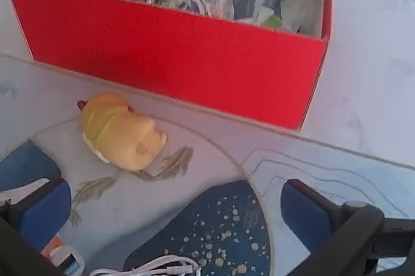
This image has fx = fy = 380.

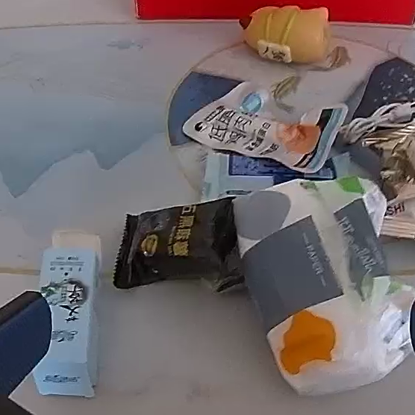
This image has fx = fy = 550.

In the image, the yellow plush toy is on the right.
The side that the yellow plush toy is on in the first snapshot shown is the left.
